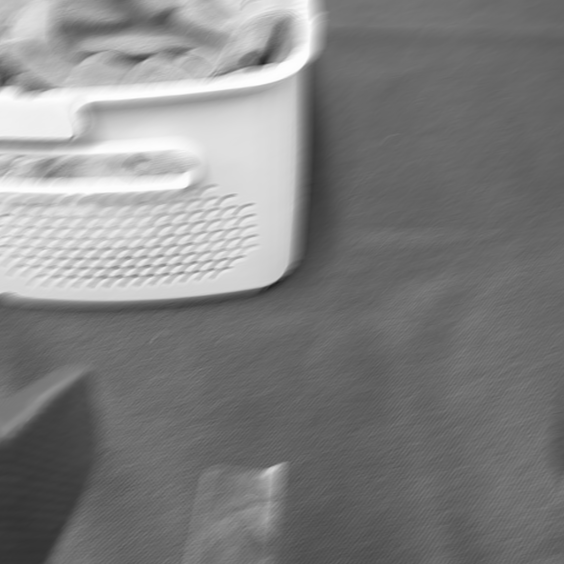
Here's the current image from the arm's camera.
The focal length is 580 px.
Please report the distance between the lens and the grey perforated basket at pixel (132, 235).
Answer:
36.8 cm.
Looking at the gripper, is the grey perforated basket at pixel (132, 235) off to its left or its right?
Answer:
Left.
